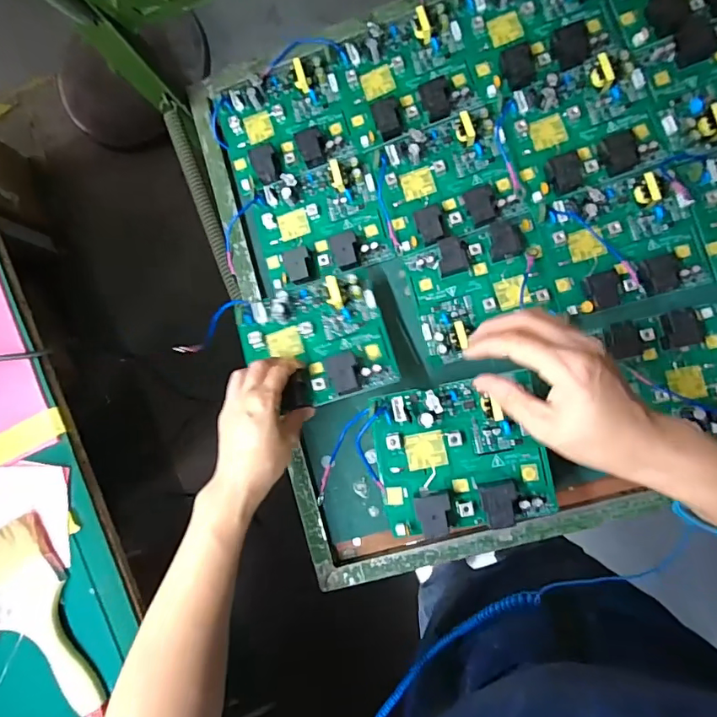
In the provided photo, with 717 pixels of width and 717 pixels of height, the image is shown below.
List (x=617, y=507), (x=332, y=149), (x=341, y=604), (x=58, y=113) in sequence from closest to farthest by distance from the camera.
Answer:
(x=617, y=507)
(x=332, y=149)
(x=341, y=604)
(x=58, y=113)

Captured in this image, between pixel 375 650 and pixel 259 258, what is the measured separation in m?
0.954

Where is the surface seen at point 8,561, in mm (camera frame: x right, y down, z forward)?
(-321, 186, 440)

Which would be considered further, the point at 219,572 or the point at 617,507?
the point at 617,507

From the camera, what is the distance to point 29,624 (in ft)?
1.423

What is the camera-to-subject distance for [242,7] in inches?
47.65

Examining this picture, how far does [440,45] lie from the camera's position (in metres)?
0.477

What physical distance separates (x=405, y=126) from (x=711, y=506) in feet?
1.343

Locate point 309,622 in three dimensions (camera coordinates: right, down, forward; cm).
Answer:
(-10.6, 58.0, 105.2)

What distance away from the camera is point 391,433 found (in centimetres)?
39.0

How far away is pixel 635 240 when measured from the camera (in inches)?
17.35

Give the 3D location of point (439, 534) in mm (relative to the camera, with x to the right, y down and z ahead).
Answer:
(61, 134, 365)

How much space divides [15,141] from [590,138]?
155.8 cm

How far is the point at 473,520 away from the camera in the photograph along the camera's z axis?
1.242 feet

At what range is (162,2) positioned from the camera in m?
0.387

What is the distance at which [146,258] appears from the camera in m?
1.351

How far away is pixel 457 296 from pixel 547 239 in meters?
0.097

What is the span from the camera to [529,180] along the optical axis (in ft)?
1.515

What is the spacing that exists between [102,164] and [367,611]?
134.2 centimetres

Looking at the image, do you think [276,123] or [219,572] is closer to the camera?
[219,572]

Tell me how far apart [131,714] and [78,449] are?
0.253m

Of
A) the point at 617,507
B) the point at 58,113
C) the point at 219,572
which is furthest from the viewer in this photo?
the point at 58,113
